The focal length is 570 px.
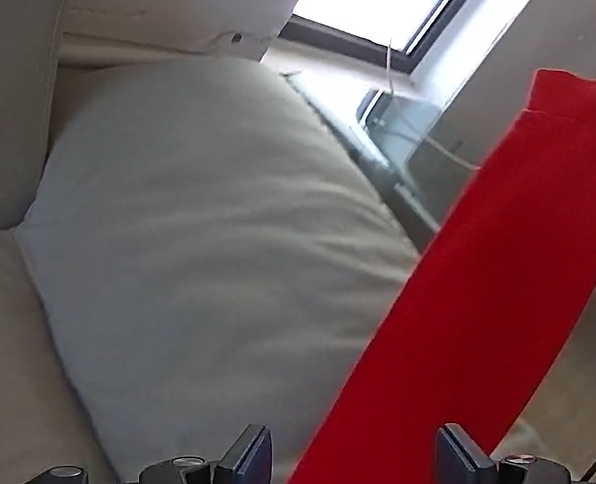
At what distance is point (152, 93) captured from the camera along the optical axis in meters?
0.504

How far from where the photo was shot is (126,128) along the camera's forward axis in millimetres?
469

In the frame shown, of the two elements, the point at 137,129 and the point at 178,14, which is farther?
the point at 178,14

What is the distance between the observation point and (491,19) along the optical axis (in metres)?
1.024

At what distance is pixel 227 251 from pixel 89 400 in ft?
0.473

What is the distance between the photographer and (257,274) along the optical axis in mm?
400

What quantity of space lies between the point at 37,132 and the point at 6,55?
0.073 metres

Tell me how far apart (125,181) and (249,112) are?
146 mm

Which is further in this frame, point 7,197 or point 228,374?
point 7,197

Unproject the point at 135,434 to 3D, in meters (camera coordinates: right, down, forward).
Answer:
(-0.105, 0.118, 0.333)

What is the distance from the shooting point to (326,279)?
411mm

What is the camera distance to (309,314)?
0.387m

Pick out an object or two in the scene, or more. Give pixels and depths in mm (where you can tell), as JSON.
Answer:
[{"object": "grey sofa", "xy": [204, 239], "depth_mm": 411}, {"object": "red garment", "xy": [455, 330]}]

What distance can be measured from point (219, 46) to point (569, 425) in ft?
4.027

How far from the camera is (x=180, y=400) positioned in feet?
1.111

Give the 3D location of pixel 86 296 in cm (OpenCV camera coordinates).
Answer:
(-15.3, 3.6, 38.7)

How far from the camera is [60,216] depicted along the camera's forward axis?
0.424 metres

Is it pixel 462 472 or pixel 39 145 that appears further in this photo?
pixel 39 145
